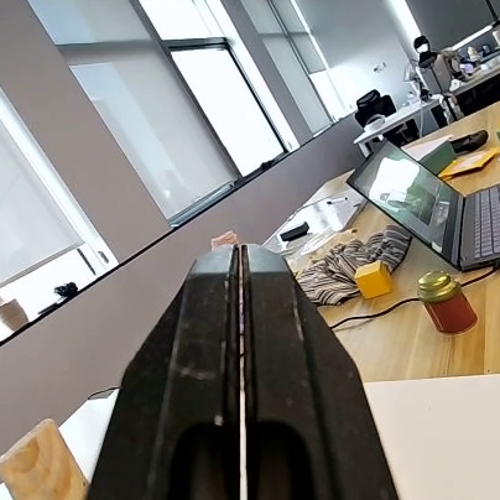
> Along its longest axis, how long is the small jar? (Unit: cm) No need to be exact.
approximately 9 cm
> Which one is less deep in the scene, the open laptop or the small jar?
the small jar
